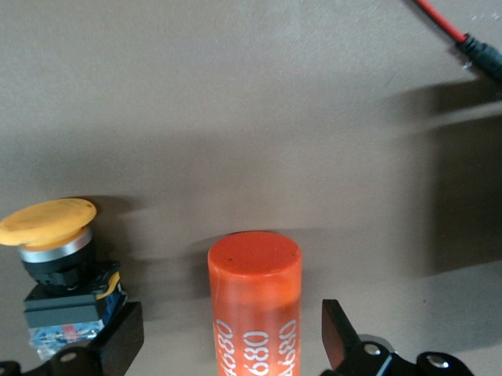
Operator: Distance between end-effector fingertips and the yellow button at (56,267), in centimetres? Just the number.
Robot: 8.8
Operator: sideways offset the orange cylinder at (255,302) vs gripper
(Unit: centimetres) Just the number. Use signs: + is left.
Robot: -1.1
